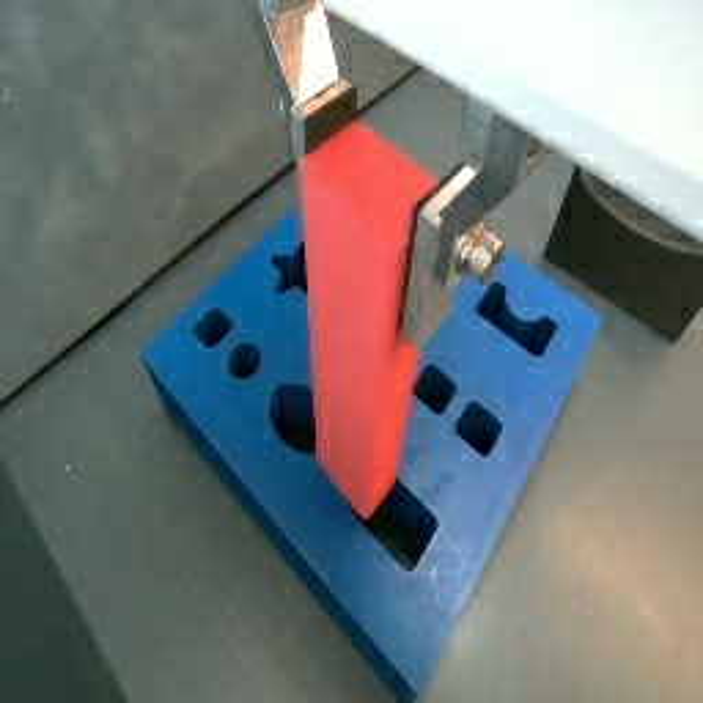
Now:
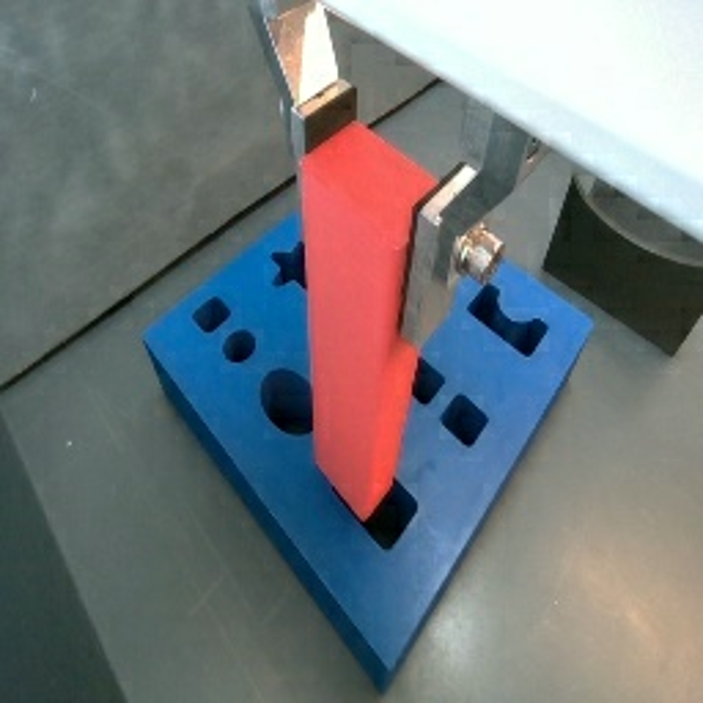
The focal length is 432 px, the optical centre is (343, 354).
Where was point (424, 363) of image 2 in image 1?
[434, 370]
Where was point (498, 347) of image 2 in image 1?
[508, 348]
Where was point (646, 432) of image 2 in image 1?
[652, 423]
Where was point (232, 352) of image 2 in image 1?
[236, 368]
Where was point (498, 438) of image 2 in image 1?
[513, 445]
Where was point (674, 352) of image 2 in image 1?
[676, 339]
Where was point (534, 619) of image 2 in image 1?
[551, 621]
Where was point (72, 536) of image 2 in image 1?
[77, 568]
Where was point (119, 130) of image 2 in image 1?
[102, 129]
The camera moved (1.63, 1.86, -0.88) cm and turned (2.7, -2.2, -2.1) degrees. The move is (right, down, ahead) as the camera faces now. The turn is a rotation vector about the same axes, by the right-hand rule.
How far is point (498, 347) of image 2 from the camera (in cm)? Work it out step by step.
Same point in image 1: (508, 348)
Lens distortion: small
Corrected for the turn = (508, 348) rotated by (-2.7, 2.2, 2.1) degrees = (527, 375)
Parallax in x = 527 − 498 = 29 px
Pixels from centre = 527 − 343 = 184 px
Depth = (focal length × move right − pixels from centre × move ahead) ÷ parallax = (432 × 1.63 − 184 × (-0.88)) ÷ 29 = (704.16 − (-161.92)) ÷ 29 = 866.08 ÷ 29 = 29.9 cm
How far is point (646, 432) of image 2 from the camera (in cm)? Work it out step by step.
Same point in image 1: (652, 423)
Lens distortion: small, but non-square pixels can throw off triangulation
Estimated depth ≈ 31.6 cm
